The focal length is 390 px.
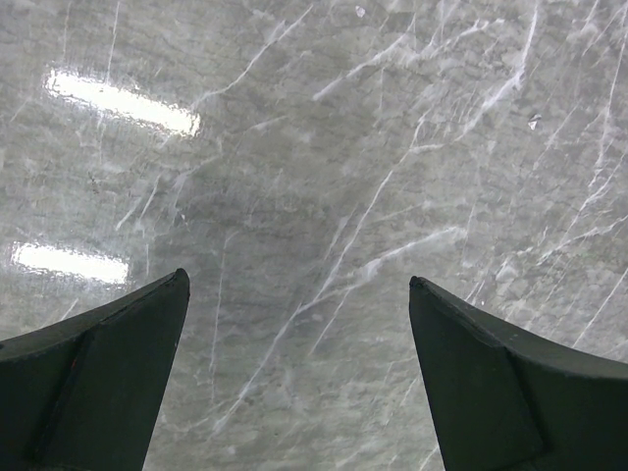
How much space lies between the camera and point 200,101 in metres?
0.233

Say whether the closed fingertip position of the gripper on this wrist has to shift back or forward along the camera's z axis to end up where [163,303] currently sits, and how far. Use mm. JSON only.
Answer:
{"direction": "back", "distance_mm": 24}

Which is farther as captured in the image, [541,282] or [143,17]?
[541,282]

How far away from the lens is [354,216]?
282 mm

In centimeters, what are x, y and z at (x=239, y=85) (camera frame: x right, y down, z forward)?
(-4.5, -9.5, 23.9)

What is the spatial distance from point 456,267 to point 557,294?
0.432 feet

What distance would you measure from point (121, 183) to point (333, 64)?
15.5 cm

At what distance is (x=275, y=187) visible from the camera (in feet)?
0.848

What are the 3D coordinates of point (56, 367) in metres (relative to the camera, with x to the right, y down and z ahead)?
(-0.050, 0.025, 0.074)

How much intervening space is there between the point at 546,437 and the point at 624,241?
1.421ft

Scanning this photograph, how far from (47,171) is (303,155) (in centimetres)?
15.2

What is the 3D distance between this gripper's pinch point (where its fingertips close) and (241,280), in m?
0.122

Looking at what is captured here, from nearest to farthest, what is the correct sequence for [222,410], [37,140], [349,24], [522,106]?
[37,140], [349,24], [222,410], [522,106]

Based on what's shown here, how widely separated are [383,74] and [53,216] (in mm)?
229

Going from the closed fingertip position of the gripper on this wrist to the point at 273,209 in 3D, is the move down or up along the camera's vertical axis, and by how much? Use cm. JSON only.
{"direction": "up", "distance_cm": 3.7}

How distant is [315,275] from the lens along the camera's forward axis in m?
0.281

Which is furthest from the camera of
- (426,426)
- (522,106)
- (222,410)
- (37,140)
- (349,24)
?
(426,426)

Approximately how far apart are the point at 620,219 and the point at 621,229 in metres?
0.011

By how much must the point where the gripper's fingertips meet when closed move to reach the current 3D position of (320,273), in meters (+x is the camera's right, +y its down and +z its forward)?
(0.012, 0.008, 0.132)

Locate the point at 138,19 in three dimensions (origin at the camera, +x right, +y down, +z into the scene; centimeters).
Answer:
(-9.8, -12.3, 21.4)

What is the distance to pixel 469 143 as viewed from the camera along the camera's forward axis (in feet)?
0.997

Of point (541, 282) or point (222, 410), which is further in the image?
point (541, 282)

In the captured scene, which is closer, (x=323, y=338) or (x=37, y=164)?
(x=37, y=164)

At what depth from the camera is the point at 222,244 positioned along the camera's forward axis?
0.254 metres

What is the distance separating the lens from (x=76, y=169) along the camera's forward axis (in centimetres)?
21.8

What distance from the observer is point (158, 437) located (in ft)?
0.868

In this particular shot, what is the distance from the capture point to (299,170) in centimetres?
26.2
